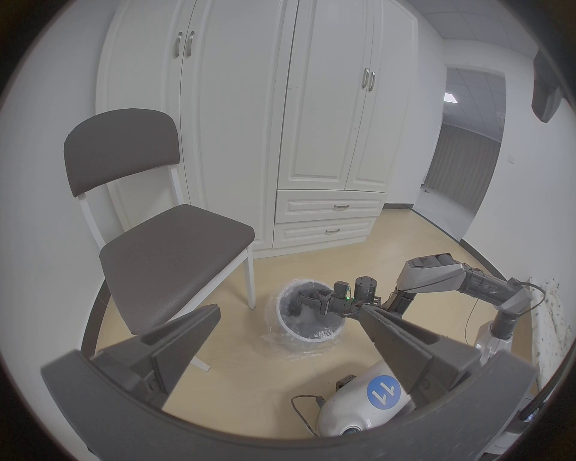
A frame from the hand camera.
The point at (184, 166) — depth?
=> Close to 52.7 centimetres.
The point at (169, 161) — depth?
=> Close to 44.3 centimetres.
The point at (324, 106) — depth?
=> Close to 55.7 centimetres.
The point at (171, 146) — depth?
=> Close to 42.5 centimetres.
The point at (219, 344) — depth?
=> Close to 51.0 centimetres.
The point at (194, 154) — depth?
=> Close to 51.6 centimetres.
